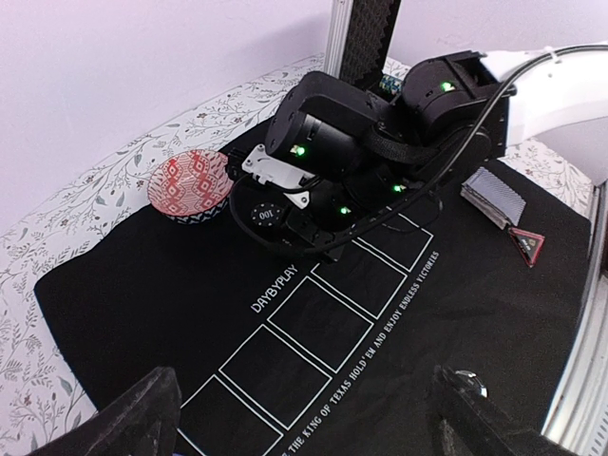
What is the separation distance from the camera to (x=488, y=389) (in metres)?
0.290

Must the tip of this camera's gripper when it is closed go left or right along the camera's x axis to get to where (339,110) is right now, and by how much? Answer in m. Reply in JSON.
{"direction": "right", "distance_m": 0.024}

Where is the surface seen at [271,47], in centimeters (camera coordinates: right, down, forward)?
(-6.5, -37.7, 62.4)

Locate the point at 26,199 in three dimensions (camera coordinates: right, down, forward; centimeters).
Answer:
(-46.5, -4.2, 41.0)

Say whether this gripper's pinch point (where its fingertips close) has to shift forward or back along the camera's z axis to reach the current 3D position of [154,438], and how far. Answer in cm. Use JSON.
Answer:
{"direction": "back", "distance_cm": 1.7}

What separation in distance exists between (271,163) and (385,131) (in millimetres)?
131

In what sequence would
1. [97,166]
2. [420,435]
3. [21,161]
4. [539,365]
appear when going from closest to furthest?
[420,435] → [539,365] → [21,161] → [97,166]

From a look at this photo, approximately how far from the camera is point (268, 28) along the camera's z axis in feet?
1.920

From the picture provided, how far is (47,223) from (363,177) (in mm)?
492

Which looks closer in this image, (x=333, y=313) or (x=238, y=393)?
(x=238, y=393)

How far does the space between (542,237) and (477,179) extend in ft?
0.465

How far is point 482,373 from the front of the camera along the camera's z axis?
0.986 feet

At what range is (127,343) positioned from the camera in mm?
314

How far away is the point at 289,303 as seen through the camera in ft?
1.167

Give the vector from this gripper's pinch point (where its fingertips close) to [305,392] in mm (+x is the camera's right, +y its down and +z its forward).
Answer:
(4, 118, 203)

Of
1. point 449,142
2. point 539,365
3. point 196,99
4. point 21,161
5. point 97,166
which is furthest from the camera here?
point 196,99

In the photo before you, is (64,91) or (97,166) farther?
(97,166)

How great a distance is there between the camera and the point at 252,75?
2.099 ft

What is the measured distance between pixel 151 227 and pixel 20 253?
0.248 metres

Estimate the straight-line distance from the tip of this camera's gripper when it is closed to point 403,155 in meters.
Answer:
0.160

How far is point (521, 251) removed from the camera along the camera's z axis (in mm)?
397

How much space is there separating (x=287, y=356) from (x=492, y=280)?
0.278 meters

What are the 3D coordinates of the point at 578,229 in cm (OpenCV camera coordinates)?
(48.3, 0.9, 42.3)

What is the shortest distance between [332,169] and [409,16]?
72.2 cm

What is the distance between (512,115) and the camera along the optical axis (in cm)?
17.7

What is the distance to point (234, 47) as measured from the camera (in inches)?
22.00

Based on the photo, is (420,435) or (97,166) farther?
(97,166)
